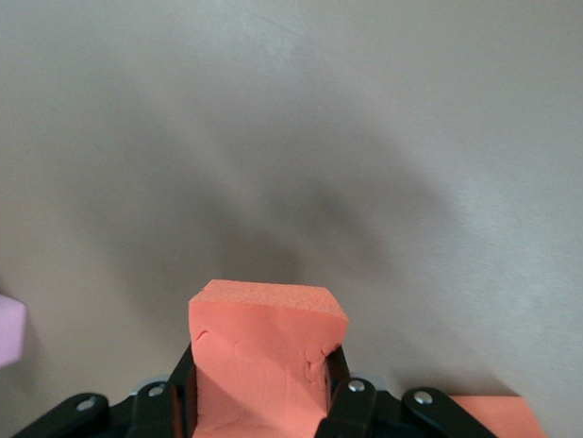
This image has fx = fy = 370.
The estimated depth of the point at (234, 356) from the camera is 5.1 in.
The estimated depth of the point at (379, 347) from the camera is 10.4 in.
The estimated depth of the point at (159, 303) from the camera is 12.7 in.
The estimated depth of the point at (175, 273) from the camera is 12.5 in.
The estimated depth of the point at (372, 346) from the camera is 10.4 in.
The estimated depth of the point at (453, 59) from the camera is 9.5 in.
